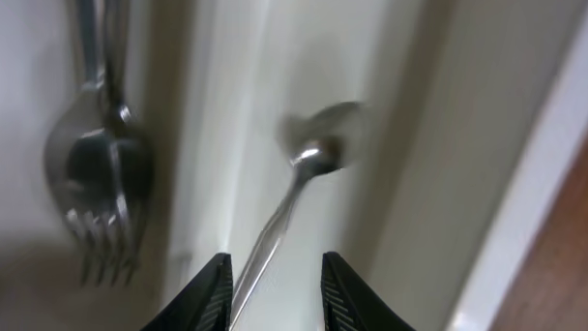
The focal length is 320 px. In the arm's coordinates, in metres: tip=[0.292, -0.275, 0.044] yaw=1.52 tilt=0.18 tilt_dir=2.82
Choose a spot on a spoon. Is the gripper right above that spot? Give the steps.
Spoon: at (303, 162)
Spot straight below the gripper: (272, 201)
Error right in the picture ≈ 0.014 m
Error up in the picture ≈ 0.019 m
Picture right, in the arm's axes = (cos(yaw), sin(yaw)) = (cos(1.52), sin(1.52)) = (0.051, 0.999)
Picture up, in the arm's axes = (-sin(yaw), cos(yaw)) = (-0.999, 0.051)
Move = error right × picture right + error up × picture up = 0.014 × (0.051, 0.999) + 0.019 × (-0.999, 0.051) = (-0.018, 0.015) m
Goal = tip + move = (0.292, -0.275) + (-0.018, 0.015) = (0.274, -0.260) m
Distance to move = √((-0.018)² + 0.015²) = 0.023 m
Lined up (within 0.02 m)? 0.023 ≥ 0.02, so no
